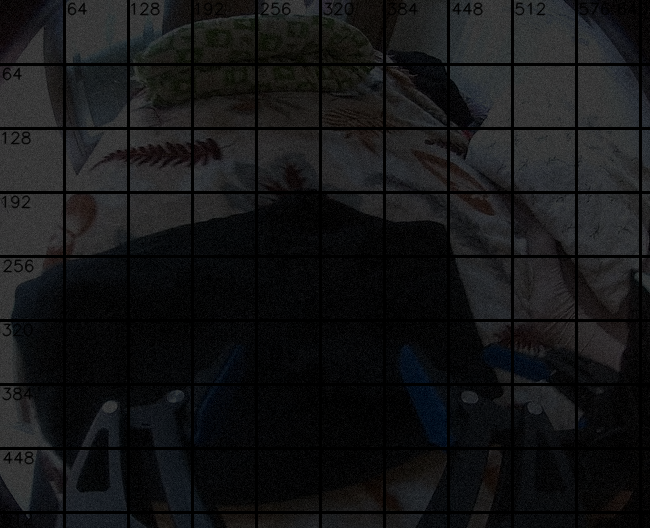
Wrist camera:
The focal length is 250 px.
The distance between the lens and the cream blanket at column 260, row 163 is 25.5 centimeters.
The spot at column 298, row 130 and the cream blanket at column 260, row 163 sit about 9.8 centimeters from each other.
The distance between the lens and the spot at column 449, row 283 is 18.9 centimeters.
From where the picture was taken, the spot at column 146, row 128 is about 26.4 centimeters away.
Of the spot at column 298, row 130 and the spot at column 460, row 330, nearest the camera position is the spot at column 460, row 330.
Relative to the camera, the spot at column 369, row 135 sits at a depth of 33.7 centimeters.
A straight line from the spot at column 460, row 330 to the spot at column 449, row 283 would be 4.0 centimeters long.
